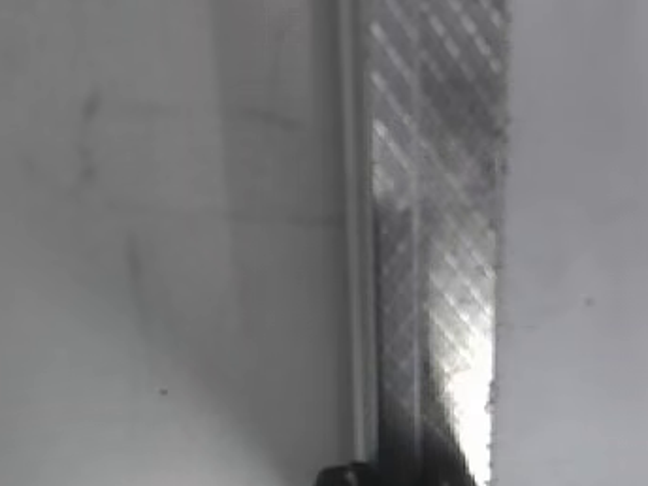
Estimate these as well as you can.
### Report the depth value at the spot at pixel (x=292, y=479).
4.9 in

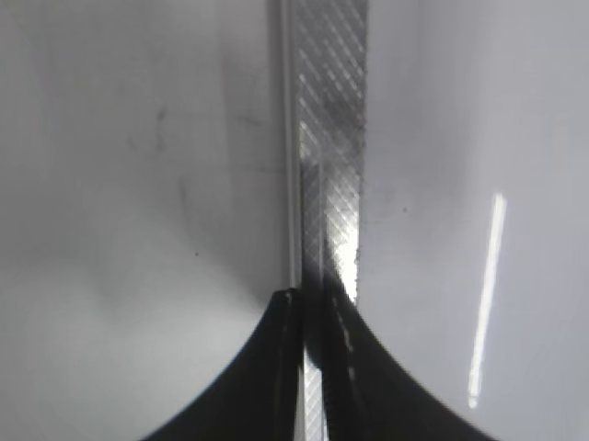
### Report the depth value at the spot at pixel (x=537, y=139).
4.7 in

